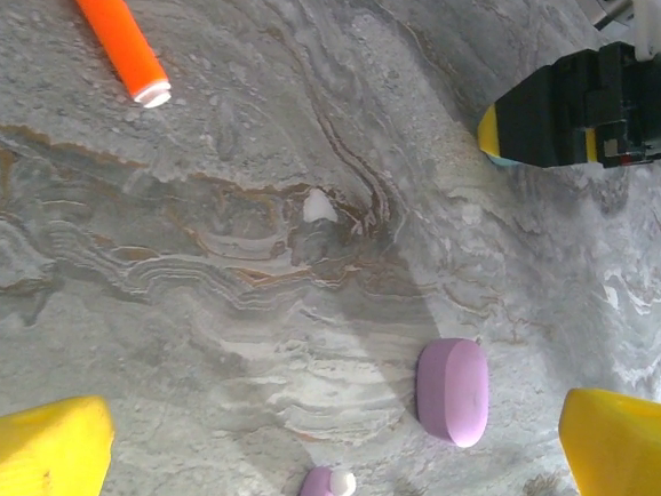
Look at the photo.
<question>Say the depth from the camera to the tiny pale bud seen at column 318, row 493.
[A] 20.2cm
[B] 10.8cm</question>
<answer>A</answer>
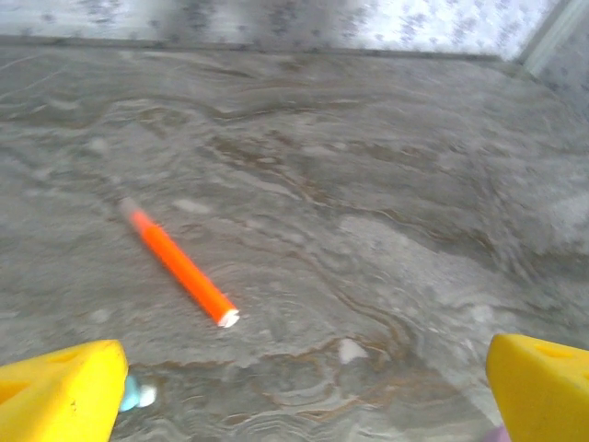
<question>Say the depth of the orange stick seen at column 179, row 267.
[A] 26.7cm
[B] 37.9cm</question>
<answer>A</answer>
